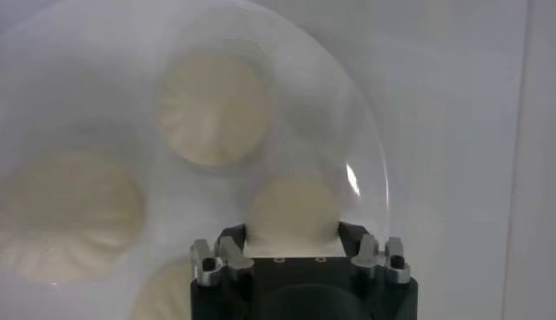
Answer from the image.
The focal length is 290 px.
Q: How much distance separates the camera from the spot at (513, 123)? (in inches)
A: Depth: 12.5 in.
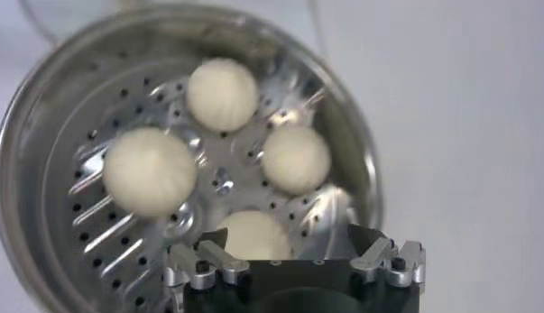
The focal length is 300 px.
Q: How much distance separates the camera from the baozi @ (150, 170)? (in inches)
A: Depth: 9.1 in.
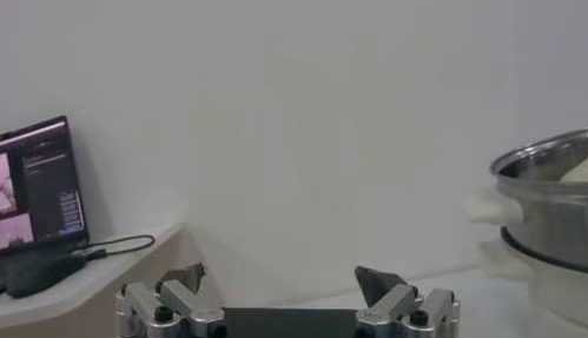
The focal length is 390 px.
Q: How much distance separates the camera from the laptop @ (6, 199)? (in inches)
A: Depth: 29.5 in.
